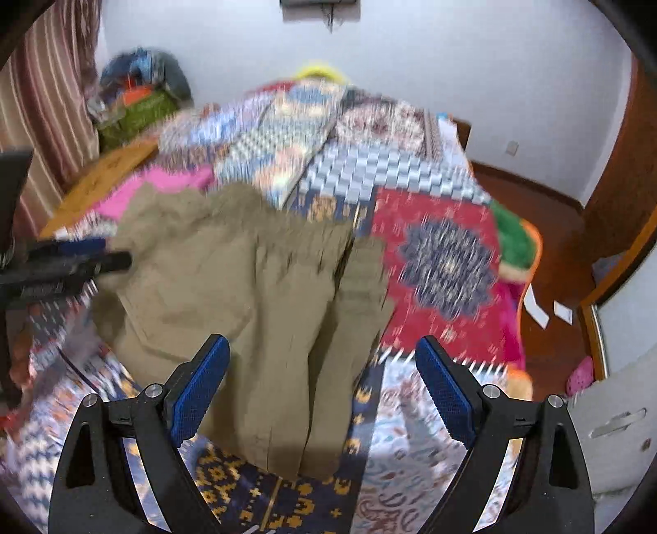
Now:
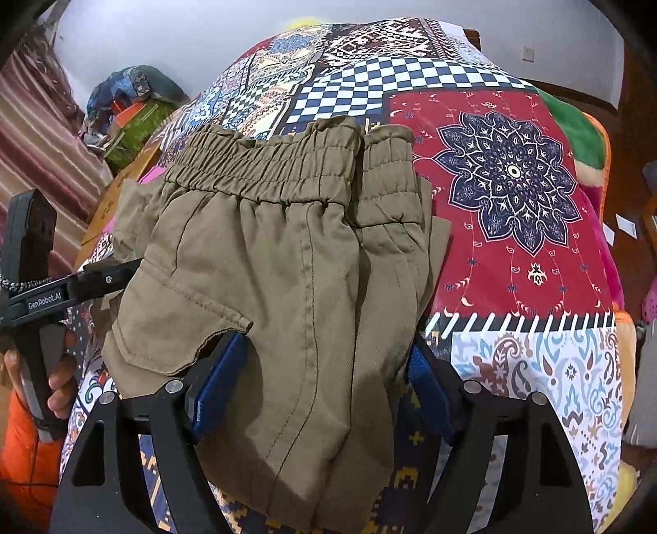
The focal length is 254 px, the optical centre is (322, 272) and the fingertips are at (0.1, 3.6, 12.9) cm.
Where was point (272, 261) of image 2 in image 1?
[273, 296]
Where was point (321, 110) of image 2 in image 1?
[326, 186]
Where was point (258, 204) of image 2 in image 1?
[270, 255]
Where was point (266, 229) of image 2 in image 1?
[273, 275]
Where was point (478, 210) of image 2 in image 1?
[416, 287]
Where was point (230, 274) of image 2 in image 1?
[239, 297]
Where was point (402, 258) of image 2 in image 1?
[363, 317]
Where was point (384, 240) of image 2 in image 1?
[354, 304]
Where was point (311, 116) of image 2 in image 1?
[318, 190]
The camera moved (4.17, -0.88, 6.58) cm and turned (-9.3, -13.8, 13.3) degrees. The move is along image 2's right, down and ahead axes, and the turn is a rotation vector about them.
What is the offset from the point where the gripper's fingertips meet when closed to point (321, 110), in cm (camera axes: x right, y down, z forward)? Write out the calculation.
In image 1: (326, 186)
Lens distortion: significant, but it mostly cancels in the depth
With the camera's turn undone = (326, 186) rotated by (9.3, 13.8, -13.3) degrees = (363, 128)
Parallax in x = 363 - 321 = 42 px
Pixels from centre = 363 - 322 = 41 px
Depth = (focal length * move right - pixels from centre * move ahead) / parallax = (254 * 4.17 - 41 * 6.58) / 42 = (1059.18 - 269.78) / 42 = 789.4 / 42 = 18.8 cm
Right of the camera ~ -0.1 cm
Down from the camera ~ -14.0 cm
Offset = (right, down, depth) - fingertips = (-0.1, -14.0, 18.8) - (0.1, 3.6, 12.9) = (-0.2, -17.6, 5.9) cm
Between the fingers? no
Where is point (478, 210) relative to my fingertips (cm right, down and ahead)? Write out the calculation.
In image 1: (416, 287)
Lens distortion: too large to triangulate
Depth by eye ~ 12.4 cm
Right of the camera ~ 9.1 cm
Down from the camera ~ -3.6 cm
Offset = (right, down, depth) - fingertips = (9.1, -3.6, 12.4) - (0.1, 3.6, 12.9) = (9.0, -7.2, -0.5) cm
Between the fingers? no
